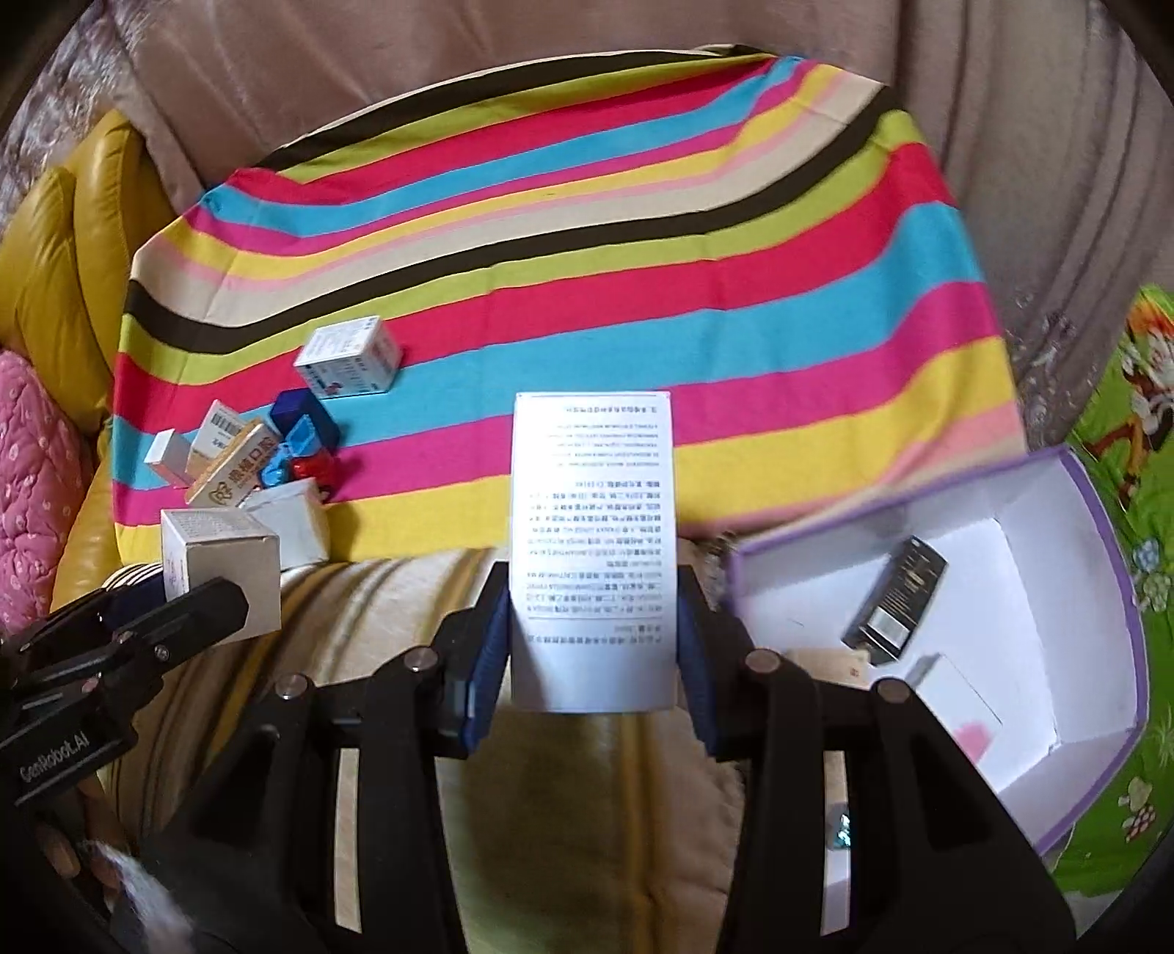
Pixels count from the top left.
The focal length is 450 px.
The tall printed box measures 4 centimetres across.
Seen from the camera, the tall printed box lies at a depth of 10 centimetres.
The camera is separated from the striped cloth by 26 centimetres.
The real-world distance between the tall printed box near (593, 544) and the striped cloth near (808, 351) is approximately 22 centimetres.
